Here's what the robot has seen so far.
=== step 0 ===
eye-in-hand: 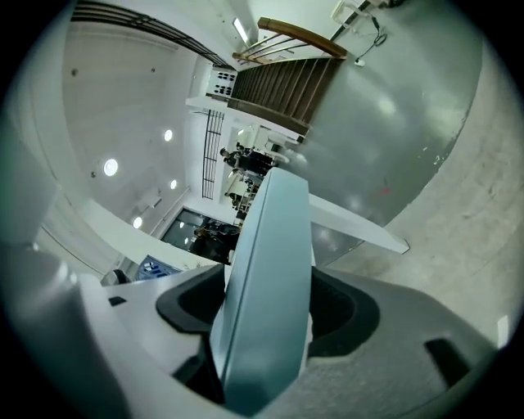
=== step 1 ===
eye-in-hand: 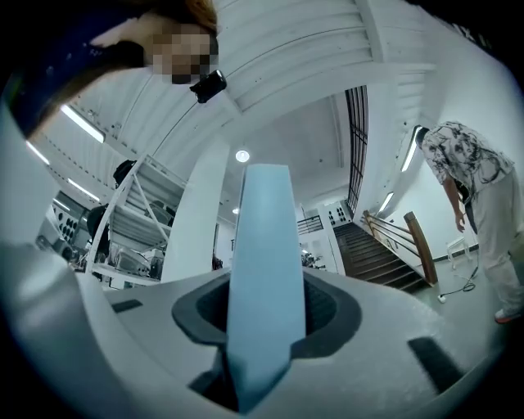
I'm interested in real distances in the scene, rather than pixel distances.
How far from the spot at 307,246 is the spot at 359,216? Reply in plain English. It's about 9.4 ft.
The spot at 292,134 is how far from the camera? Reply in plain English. 16.7 ft, roughly.
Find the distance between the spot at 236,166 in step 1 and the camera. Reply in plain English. The spot at 236,166 in step 1 sits about 19.7 ft away.
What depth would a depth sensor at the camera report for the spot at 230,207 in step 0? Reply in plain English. Maybe 28.1 ft.
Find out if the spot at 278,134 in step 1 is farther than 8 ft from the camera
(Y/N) Y.
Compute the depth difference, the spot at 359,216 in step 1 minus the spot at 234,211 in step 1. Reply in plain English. I'd say -14.6 ft.
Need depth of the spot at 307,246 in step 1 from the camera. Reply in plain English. It's about 19.4 ft away.
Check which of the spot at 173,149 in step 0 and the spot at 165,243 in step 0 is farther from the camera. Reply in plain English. It would be the spot at 173,149 in step 0.
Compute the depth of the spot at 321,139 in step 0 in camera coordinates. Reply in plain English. It's roughly 3.9 ft from the lens.
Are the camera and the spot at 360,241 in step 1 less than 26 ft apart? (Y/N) Y.
